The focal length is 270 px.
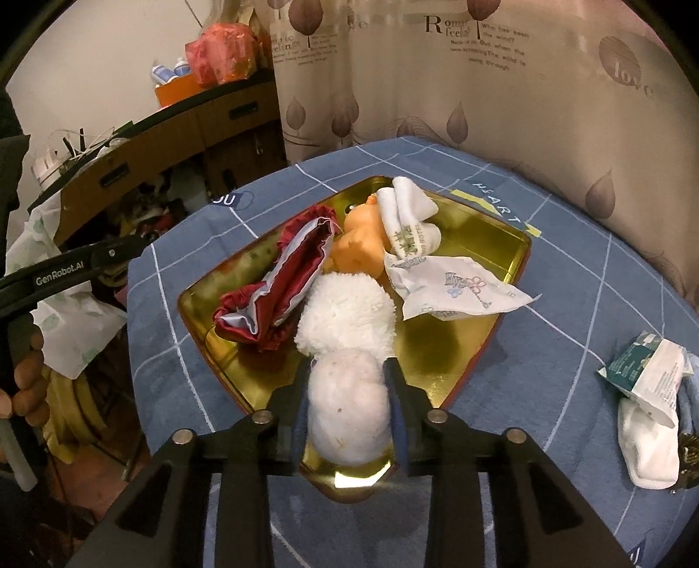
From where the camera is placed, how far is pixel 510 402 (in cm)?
14.6

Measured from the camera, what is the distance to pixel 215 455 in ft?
0.204

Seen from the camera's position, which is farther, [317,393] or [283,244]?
[283,244]

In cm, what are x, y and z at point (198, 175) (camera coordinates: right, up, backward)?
(-56.1, 45.3, -82.6)

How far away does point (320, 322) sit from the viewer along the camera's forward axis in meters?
0.149

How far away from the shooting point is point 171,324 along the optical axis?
0.692ft

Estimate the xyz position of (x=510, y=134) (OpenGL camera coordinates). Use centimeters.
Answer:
(27.0, 26.9, -32.7)

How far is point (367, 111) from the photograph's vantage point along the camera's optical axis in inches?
19.88

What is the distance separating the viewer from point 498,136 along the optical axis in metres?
0.347

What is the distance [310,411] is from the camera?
89 millimetres

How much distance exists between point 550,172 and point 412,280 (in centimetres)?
37.1

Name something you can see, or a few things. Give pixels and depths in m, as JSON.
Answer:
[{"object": "white pompom", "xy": [347, 415], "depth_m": 0.084}, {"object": "gold tray", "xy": [476, 332], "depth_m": 0.186}]

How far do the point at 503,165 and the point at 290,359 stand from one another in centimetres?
46.3

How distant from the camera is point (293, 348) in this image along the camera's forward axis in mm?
189

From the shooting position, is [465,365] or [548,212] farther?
[548,212]

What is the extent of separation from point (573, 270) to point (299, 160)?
27.07 inches

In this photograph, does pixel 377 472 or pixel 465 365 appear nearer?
pixel 377 472

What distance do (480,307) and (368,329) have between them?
0.063 metres
